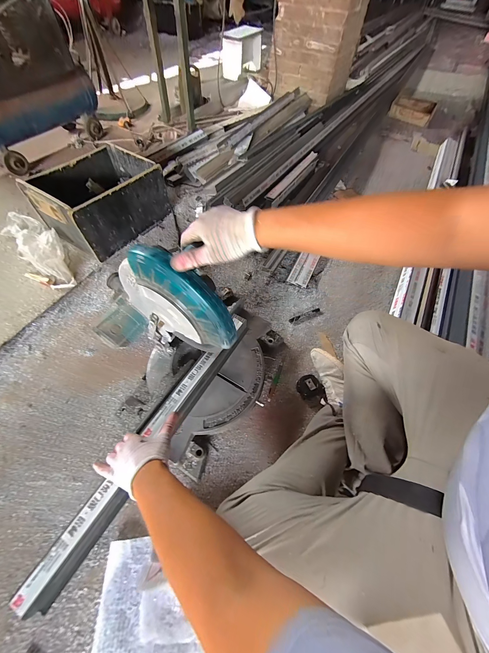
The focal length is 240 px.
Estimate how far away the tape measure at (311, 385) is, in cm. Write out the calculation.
Edge pixels: (296, 388), (323, 388)
True size ≈ 8.3 cm
Size in pixels = 323 - 296 = 27 px
Distance = focal length · true size / size in pixels = 240 · 8.3 / 27 = 73.8 cm
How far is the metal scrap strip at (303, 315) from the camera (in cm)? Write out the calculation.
Edge pixels: (289, 322), (320, 310)
True size ≈ 12.2 cm
Size in pixels = √((320 - 289)² + (322 - 310)²) = 33 px
Distance = focal length · true size / size in pixels = 240 · 12.2 / 33 = 88.7 cm
